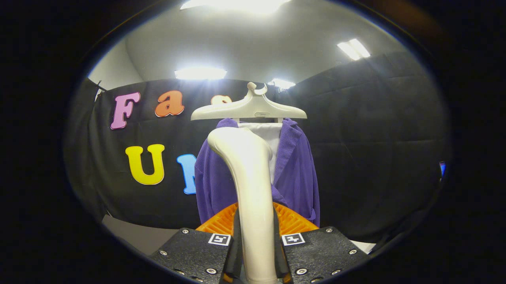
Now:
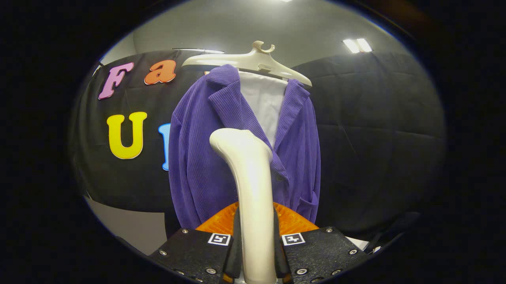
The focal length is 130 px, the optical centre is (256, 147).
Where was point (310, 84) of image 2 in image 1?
[304, 116]
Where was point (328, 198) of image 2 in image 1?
[336, 210]
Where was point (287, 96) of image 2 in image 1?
[282, 139]
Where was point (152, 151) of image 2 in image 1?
[174, 178]
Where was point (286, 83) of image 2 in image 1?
[281, 125]
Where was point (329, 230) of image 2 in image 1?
on the gripper
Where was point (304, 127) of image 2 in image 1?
[298, 162]
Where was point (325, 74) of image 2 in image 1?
[324, 91]
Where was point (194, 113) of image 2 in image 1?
[211, 165]
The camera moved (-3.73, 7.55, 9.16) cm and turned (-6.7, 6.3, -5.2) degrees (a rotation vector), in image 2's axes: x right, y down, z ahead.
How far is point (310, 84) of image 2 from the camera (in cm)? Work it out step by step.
Same point in image 1: (304, 116)
Lens distortion: too large to triangulate
Depth ≈ 36.0 cm
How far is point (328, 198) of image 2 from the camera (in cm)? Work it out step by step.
Same point in image 1: (336, 210)
Lens distortion: too large to triangulate
Depth ≈ 68.4 cm
